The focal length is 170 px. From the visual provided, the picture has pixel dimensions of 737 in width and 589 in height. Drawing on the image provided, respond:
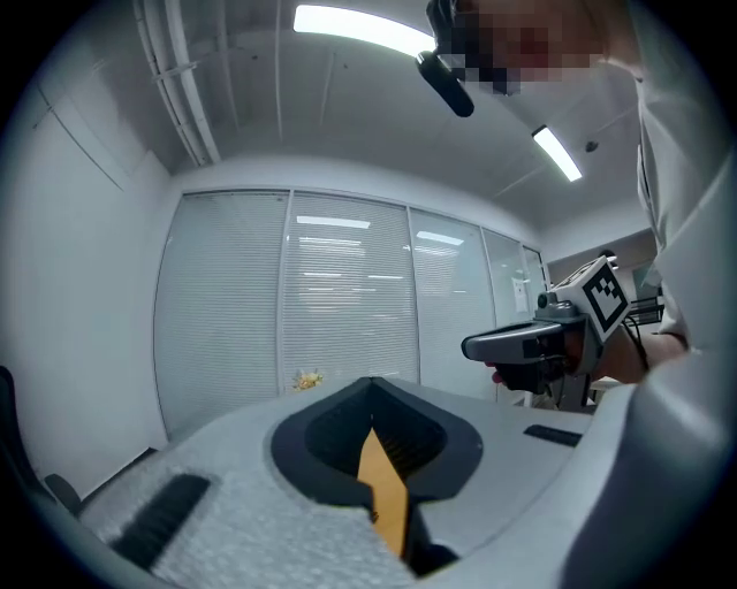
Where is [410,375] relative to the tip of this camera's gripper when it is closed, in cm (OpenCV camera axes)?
(33.5, 63.1, 122.7)

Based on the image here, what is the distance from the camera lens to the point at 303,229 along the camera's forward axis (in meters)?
1.284

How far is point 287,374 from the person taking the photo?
3.540ft

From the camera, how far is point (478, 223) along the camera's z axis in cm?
187.8

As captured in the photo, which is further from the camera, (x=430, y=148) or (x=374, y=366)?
(x=430, y=148)

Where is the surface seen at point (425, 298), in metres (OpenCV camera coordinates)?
(0.498, 0.048, 1.491)

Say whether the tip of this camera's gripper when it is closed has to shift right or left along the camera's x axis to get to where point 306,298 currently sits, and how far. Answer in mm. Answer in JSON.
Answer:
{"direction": "left", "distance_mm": 455}

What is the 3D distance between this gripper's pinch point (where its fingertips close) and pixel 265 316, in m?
1.243

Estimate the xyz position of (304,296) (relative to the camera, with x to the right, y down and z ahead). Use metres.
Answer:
(-0.464, 0.023, 1.208)

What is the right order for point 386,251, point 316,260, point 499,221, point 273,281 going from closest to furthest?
point 273,281, point 316,260, point 386,251, point 499,221

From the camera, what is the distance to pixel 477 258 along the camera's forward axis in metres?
1.788

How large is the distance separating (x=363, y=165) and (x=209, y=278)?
5.704 ft

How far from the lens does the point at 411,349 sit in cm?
137.8

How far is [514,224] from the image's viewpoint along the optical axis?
2.218 meters

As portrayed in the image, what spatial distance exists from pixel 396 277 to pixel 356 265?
35.4 centimetres

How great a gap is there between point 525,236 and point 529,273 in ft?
2.279

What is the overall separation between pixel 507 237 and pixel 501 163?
1.217 metres

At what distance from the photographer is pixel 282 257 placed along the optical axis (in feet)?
3.933

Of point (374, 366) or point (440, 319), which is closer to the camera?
point (374, 366)

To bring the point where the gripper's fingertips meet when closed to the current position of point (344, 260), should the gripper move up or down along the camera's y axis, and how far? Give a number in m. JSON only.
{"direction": "up", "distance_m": 0.309}

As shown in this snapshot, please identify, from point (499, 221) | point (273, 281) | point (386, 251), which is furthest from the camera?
point (499, 221)

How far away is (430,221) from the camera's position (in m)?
1.662

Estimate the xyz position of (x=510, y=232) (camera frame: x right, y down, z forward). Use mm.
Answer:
(2153, -917, 2136)

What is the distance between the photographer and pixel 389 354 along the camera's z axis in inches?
51.81

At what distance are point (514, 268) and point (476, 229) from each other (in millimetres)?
855

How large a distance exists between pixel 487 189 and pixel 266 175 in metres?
2.903

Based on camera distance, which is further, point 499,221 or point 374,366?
point 499,221
